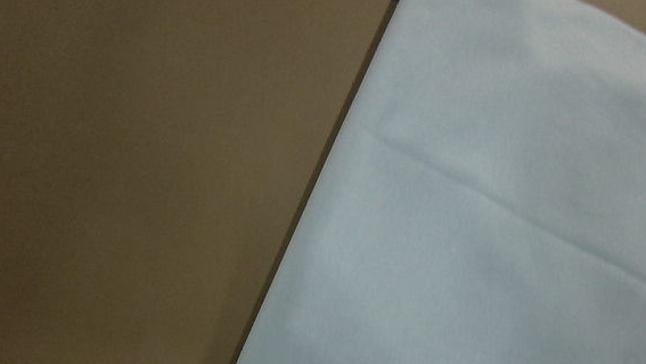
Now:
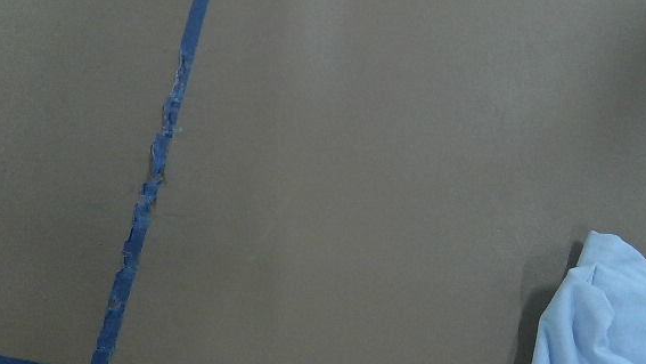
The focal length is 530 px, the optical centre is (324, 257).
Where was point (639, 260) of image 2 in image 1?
out of view
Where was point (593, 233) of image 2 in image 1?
out of view
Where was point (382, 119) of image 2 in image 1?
out of view
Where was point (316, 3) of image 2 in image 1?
out of view
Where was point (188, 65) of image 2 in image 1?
out of view
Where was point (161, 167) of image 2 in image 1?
out of view
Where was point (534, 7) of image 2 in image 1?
out of view
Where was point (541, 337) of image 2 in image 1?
out of view
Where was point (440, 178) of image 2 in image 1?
out of view
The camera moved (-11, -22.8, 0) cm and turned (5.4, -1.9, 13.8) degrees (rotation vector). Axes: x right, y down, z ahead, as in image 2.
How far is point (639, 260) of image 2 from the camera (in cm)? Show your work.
Match in image 1: out of view, so can't triangulate
Depth by eye ≈ 31.4 cm
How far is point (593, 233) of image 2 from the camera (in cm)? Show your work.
Match in image 1: out of view, so can't triangulate
Depth by eye ≈ 31.6 cm
